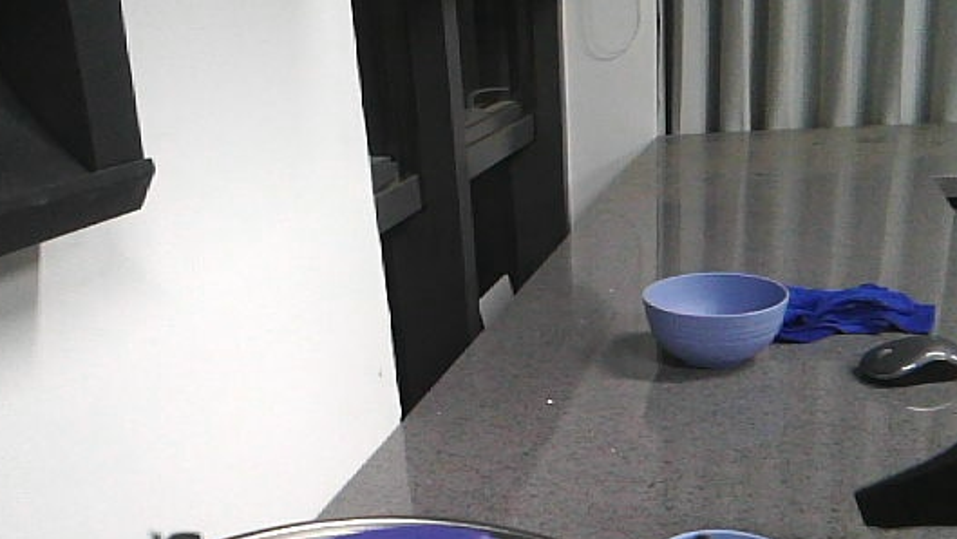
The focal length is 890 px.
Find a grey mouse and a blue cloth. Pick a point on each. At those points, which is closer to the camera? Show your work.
Grey mouse: at (903, 360), depth ≈ 84.9 cm
Blue cloth: at (867, 306), depth ≈ 98.3 cm
Comparison: 84.9 < 98.3
Answer: grey mouse
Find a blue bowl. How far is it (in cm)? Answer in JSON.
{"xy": [711, 319], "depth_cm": 87.1}
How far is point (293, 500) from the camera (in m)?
0.69
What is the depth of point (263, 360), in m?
0.63
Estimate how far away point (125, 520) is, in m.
0.50
